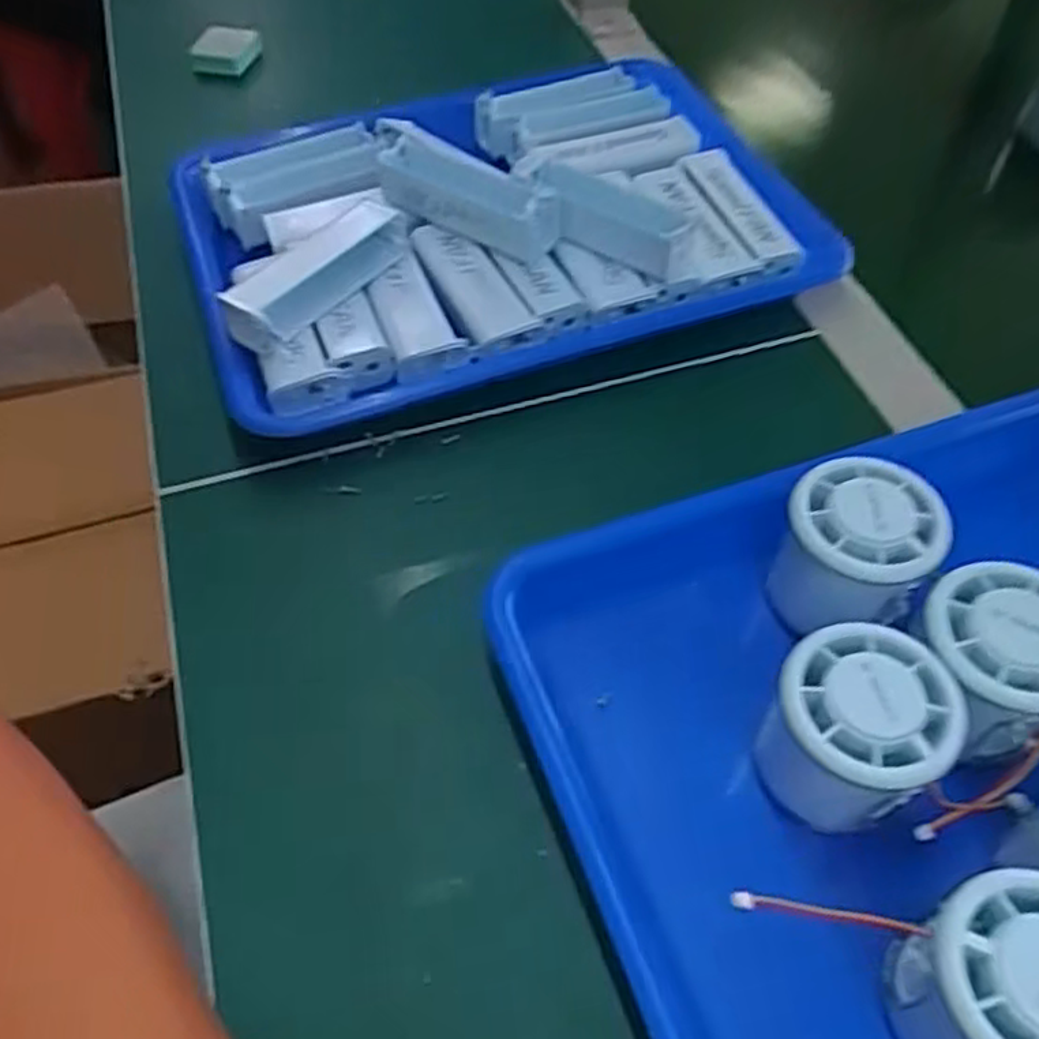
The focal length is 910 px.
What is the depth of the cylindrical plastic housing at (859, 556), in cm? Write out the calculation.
Opposite edges: (780, 545), (952, 545)
True size ≈ 6.8 cm
Apparent size = 952 - 780 = 172 px
Distance from the camera = focal length * true size / apparent size = 910 * 6.8 / 172 = 36.0 cm
